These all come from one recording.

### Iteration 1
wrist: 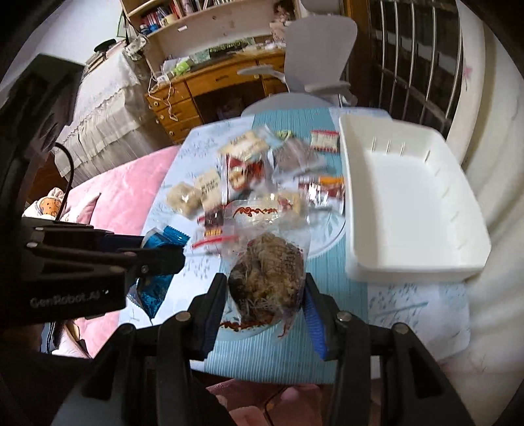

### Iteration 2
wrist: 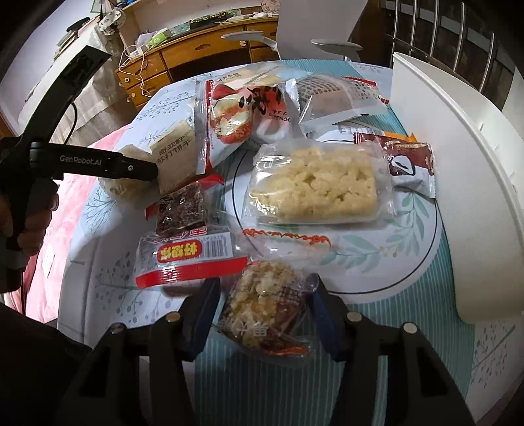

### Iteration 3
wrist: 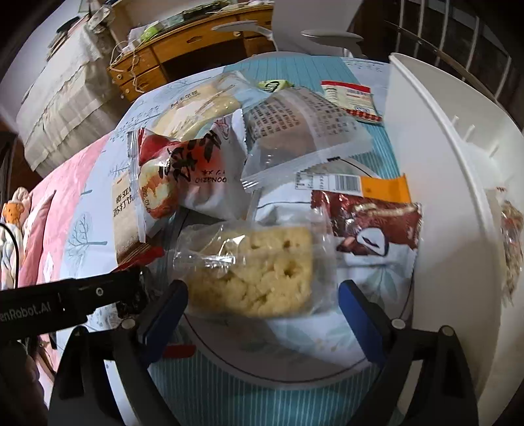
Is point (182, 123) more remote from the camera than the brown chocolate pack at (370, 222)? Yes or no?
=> Yes
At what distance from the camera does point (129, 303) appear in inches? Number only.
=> 4.8
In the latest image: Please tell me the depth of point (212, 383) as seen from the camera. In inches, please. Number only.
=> 4.4
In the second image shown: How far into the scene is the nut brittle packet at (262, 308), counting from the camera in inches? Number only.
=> 3.8
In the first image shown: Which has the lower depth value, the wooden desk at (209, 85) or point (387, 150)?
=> point (387, 150)
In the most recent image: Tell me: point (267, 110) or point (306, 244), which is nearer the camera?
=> point (306, 244)
